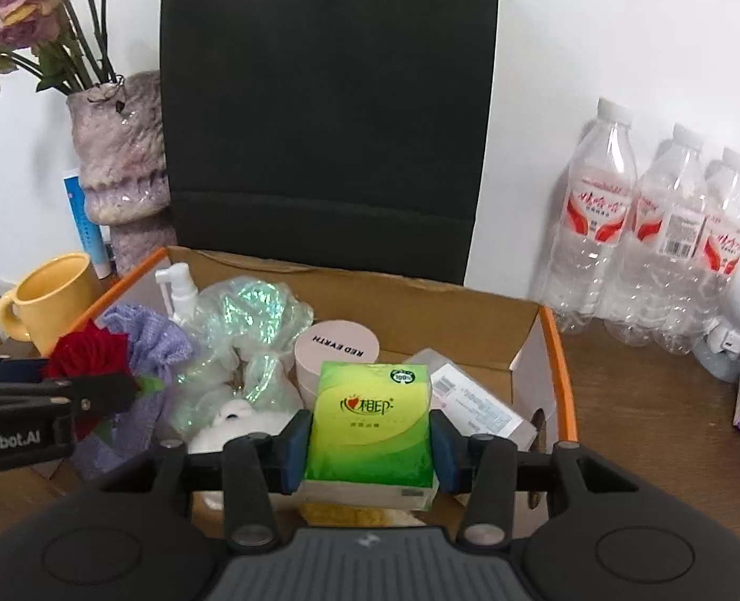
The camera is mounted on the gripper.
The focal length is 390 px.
### Distance between the green tissue pack at (371, 421) and the spot at pixel (271, 52) please
A. 85 mm
B. 142 mm
C. 238 mm
D. 51 mm
C.

### Distance between the spot at pixel (457, 88) and the spot at pixel (290, 317) please
A. 118 mm
B. 179 mm
B.

### How far into the scene is the green tissue pack at (371, 421), counting from the camera?
A. 62 mm
B. 135 mm
B.

### Depth reading at the spot at pixel (467, 238)?
A. 120 mm
B. 260 mm
B.

